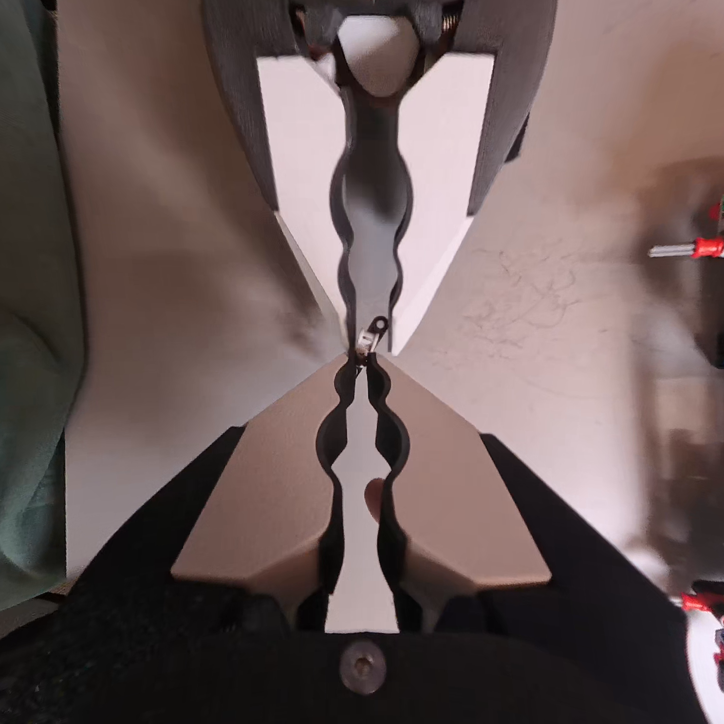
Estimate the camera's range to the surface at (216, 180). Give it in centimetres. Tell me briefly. 21.5 centimetres.
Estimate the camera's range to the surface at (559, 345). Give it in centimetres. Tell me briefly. 19.6 centimetres.
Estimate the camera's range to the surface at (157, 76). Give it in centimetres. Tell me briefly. 21.8 centimetres.
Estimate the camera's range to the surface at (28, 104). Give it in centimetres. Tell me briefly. 20.1 centimetres.
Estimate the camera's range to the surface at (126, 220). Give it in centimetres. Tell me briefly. 22.0 centimetres.
